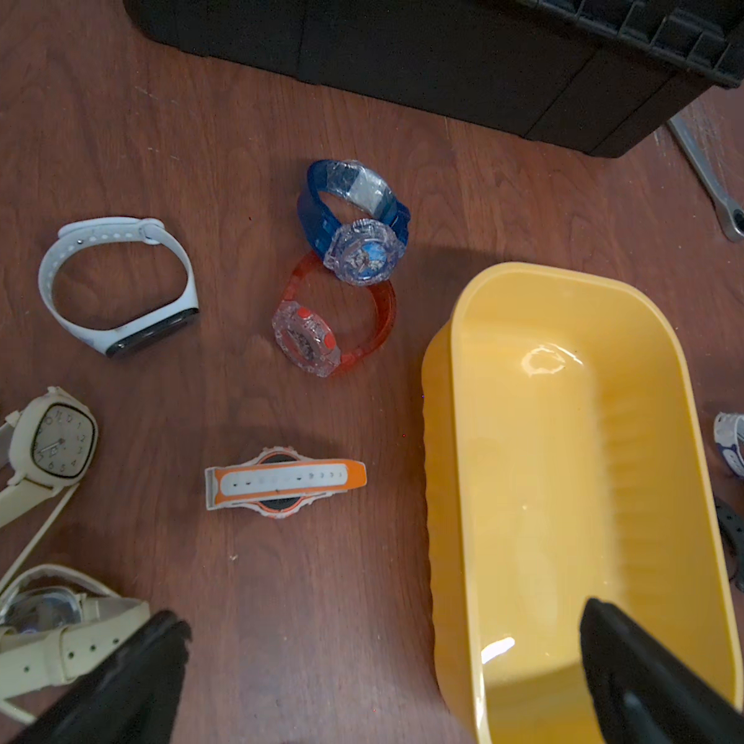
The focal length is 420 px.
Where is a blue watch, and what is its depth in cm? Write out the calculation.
Position in the image: (363, 246)
Opposite edges: (308, 168), (393, 269)
Apparent size = √((393 − 308)² + (269 − 168)²) = 132 px
Real size ≈ 7.0 cm
Depth = focal length × real size ÷ apparent size = 420 × 7.0 ÷ 132 = 22.3 cm
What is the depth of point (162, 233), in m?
0.215
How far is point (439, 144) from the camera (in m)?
0.310
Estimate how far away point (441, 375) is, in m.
0.214
